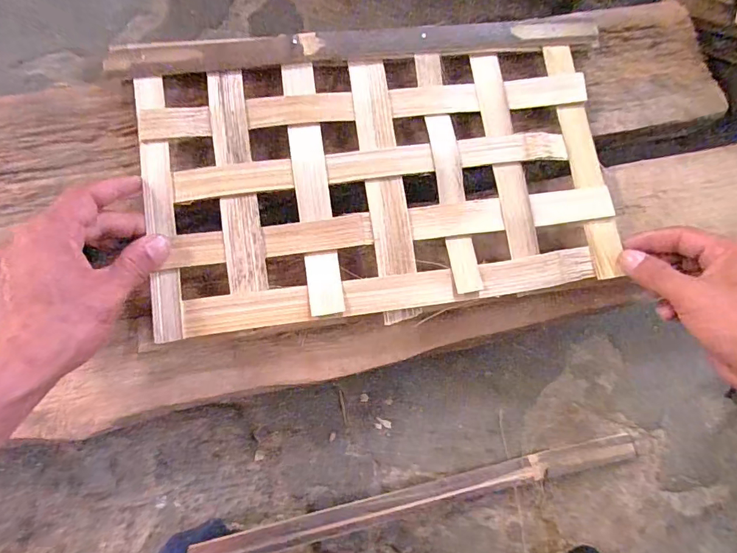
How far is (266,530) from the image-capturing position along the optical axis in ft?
1.191

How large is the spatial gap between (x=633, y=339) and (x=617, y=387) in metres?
0.048

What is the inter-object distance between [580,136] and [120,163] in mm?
366

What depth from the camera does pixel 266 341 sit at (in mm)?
339

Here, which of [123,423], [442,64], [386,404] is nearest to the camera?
[123,423]

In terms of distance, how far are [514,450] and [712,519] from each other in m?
0.210

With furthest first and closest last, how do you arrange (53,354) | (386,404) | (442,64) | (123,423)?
(386,404) → (442,64) → (123,423) → (53,354)

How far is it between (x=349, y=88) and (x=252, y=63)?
7.5 centimetres

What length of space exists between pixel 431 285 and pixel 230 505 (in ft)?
0.819

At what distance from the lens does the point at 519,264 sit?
33.4 centimetres

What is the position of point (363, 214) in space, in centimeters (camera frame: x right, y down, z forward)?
(-0.4, -4.6, 32.8)

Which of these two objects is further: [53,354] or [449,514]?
[449,514]

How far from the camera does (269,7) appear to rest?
41.0cm

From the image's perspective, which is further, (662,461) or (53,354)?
(662,461)

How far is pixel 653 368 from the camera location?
42.8 centimetres

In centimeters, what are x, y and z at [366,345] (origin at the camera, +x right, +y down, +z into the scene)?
(-0.2, 5.5, 35.6)

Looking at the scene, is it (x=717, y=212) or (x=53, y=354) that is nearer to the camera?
(x=53, y=354)

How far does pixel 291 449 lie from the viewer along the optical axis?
0.384 m

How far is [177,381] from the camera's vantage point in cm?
33.1

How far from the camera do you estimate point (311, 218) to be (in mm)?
327

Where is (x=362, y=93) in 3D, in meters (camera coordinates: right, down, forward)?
(-0.005, -0.142, 0.343)

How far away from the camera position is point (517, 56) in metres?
0.364

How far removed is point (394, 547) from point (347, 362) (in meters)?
0.178
